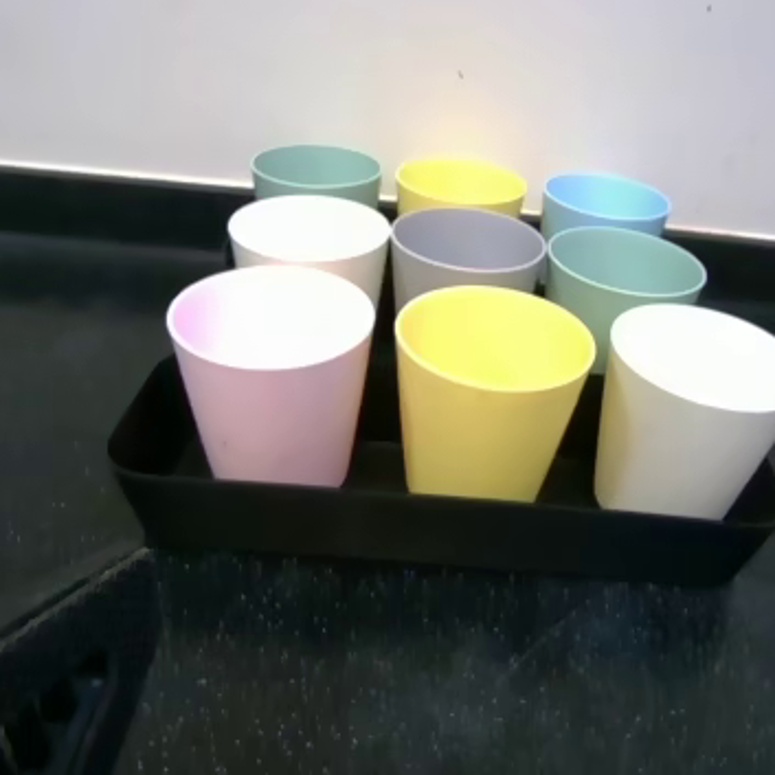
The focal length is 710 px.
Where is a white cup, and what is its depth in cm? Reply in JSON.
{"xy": [694, 407], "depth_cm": 25.1}
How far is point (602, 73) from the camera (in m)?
0.491
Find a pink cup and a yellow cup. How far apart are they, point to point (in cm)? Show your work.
Pink cup: at (273, 369), depth: about 23.9 cm
Yellow cup: at (490, 389), depth: about 24.5 cm
Gap across the image: about 7.3 cm
Depth gap = 24.5 - 23.9 = 0.6 cm
Straight-line distance = sqrt(gap across the image^2 + depth gap^2) = sqrt(7.3^2 + 0.6^2) = 7.3 cm
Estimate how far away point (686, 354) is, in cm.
30.4
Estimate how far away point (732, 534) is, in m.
0.271
